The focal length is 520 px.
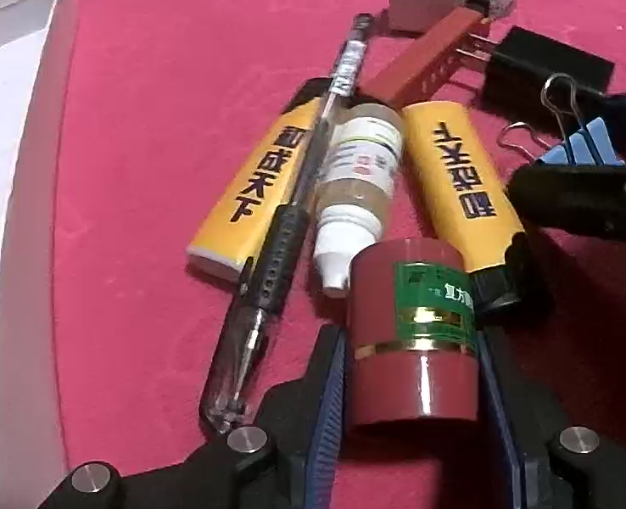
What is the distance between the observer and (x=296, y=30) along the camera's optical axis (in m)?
0.217

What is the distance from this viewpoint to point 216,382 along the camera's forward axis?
0.390 feet

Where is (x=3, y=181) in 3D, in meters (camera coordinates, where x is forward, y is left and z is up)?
(0.182, 0.126, 0.026)

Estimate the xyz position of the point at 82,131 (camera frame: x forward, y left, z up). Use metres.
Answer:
(0.195, 0.096, 0.048)

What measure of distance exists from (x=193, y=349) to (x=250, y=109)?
0.311 ft

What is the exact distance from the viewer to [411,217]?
0.491 feet

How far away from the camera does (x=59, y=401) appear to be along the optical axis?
0.130 m

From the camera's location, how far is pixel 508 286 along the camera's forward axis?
11.9cm

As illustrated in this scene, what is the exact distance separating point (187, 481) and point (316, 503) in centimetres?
2.0

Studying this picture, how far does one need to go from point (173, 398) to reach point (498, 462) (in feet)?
0.266

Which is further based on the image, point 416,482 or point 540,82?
point 540,82

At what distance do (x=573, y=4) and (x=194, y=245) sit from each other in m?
0.210

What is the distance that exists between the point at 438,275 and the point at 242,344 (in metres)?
0.049

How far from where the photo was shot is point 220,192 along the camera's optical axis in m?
0.166

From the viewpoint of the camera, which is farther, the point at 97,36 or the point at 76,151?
the point at 97,36

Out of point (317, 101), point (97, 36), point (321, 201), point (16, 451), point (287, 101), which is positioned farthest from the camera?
point (97, 36)

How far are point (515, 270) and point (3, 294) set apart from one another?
0.123m

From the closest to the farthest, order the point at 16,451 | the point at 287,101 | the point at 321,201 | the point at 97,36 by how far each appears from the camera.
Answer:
1. the point at 16,451
2. the point at 321,201
3. the point at 287,101
4. the point at 97,36

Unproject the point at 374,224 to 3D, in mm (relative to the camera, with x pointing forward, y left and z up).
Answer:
(132, -16, 8)

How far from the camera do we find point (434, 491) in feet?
0.346

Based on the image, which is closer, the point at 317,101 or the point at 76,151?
the point at 317,101

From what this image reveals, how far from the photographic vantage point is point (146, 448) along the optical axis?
0.120 metres

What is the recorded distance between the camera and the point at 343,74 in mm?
160
